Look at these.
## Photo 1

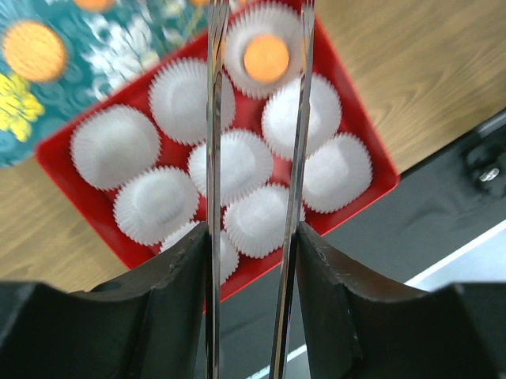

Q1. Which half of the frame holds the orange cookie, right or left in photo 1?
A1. left

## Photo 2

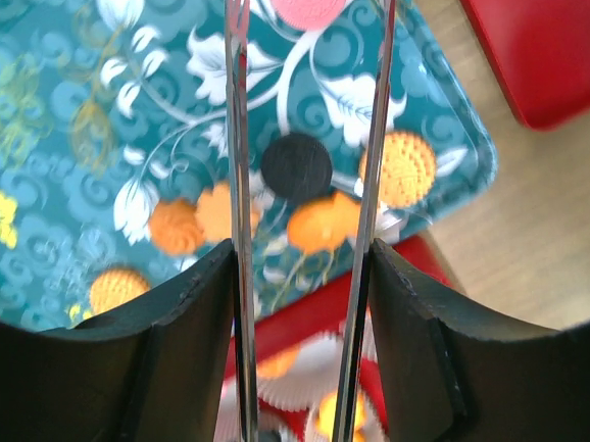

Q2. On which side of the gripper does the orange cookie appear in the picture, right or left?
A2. right

